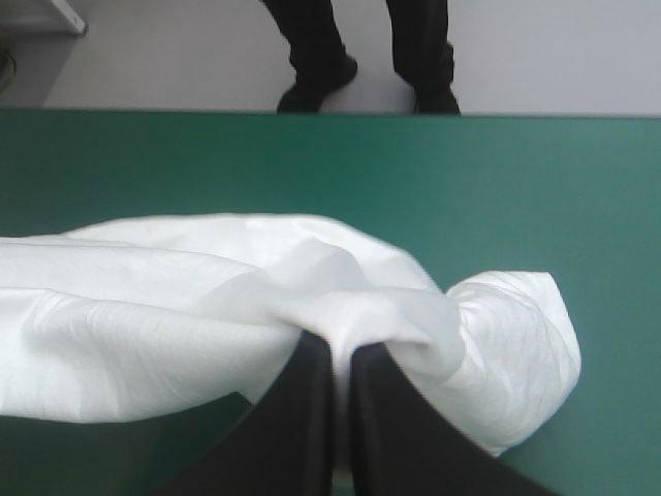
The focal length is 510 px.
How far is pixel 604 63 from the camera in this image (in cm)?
134.2

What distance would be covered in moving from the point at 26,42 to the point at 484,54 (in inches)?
70.48

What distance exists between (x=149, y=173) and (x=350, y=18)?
1309 millimetres

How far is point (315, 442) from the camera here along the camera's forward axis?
7.2cm

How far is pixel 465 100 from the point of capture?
1397 mm

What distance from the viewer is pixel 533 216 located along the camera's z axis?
15.22 inches

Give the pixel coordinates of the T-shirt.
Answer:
[156, 321]

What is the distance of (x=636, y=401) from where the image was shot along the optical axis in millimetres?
314

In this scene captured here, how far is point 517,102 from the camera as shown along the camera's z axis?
135.2 centimetres

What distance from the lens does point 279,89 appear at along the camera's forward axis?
5.165 ft

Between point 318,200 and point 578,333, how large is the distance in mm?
224

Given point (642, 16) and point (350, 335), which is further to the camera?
point (642, 16)

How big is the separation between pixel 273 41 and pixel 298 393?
1730 mm

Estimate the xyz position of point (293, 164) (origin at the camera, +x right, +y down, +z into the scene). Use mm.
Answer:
(-33, -55, 472)

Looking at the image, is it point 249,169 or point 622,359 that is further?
point 249,169

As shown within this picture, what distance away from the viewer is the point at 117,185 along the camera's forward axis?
51.9cm

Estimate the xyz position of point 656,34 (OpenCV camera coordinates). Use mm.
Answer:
(853, -496, 1344)

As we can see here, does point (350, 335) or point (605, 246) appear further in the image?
point (605, 246)
